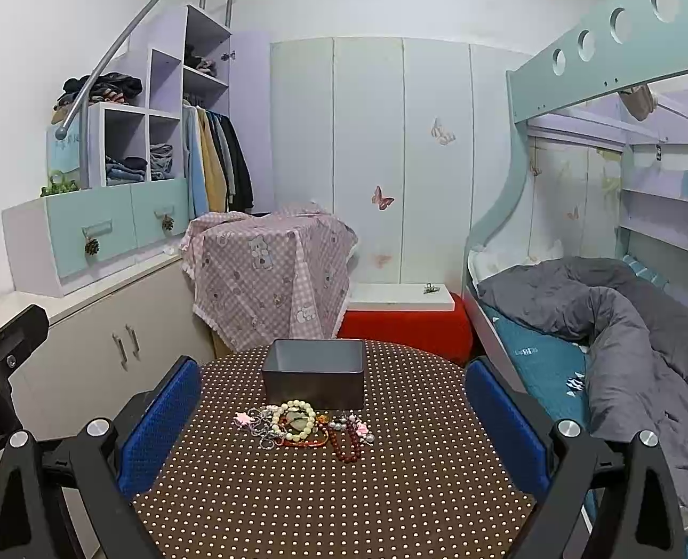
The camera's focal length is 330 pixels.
**Please tell me the depth of the point at (347,470) as seen from the camera. Tell me briefly.**
Approximately 0.34 m.

**Please tell me the depth of the point at (366,110) as seen from the camera. Tell me briefly.**
Approximately 1.64 m.

**Please tell me the depth of the point at (547,164) as seen from the camera. Tell me briefly.**
Approximately 1.58 m.

**Please tell me the depth of the point at (222,135) as seen from the camera. Tell me briefly.**
Approximately 1.45 m.

**Please tell me the depth of the point at (246,211) as seen from the camera. Tell me briefly.**
Approximately 1.70 m.

**Please tell me the depth of the point at (164,392) as seen from the camera. Tell me briefly.**
Approximately 0.08 m.

**Compute the norm of the vector from the point at (222,135) to the point at (366,110). Tell me briefly.**
0.78 m

**From the point at (164,392), how far is the point at (400,13)? Tell me briefly.**
approx 2.09 m

